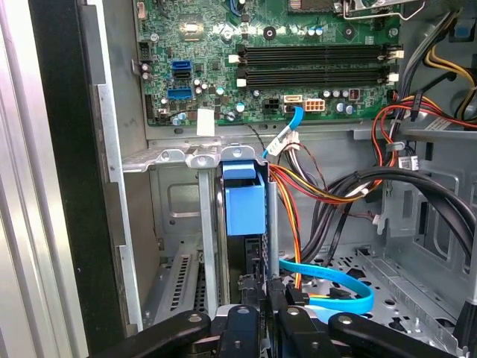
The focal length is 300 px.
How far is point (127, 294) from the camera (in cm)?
15.3
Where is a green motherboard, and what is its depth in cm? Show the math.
Pixel: (189, 37)
Endpoints: (139, 63), (395, 63)
Size in the image = 395 - 139 = 256 px
True size: about 24.3 cm
Depth = focal length * true size / size in the image = 300 * 24.3 / 256 = 28.5 cm
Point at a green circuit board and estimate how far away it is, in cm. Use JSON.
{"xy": [168, 20], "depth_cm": 26.9}
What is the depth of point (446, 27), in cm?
27.0
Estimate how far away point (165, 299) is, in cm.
23.4
